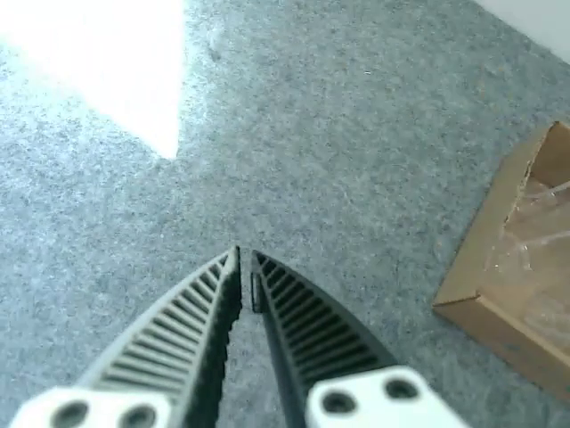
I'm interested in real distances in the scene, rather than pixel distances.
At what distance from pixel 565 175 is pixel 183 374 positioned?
351 mm

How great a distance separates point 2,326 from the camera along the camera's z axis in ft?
0.757

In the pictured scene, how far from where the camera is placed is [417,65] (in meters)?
0.350

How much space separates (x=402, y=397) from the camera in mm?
77

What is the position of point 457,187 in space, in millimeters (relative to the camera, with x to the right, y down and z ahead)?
(135, -24, 314)

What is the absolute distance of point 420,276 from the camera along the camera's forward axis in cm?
28.3

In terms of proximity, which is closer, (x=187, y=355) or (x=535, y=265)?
(x=187, y=355)

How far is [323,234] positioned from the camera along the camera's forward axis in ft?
0.920

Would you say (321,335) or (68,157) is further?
(68,157)

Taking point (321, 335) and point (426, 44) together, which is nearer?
point (321, 335)

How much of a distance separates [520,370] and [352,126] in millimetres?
209

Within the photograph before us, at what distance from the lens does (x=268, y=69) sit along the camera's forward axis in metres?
0.317

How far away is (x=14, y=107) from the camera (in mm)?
274

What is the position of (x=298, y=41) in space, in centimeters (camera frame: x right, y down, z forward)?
(1.2, -14.7, 33.3)

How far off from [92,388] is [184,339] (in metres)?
0.022

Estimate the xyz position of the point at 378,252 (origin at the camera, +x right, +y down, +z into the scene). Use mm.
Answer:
(67, 24, 284)

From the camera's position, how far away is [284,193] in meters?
0.284

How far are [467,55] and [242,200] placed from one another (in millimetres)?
253

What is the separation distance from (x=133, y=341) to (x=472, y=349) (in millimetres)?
251

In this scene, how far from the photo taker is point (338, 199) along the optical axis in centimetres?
29.1

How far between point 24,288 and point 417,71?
0.335 m
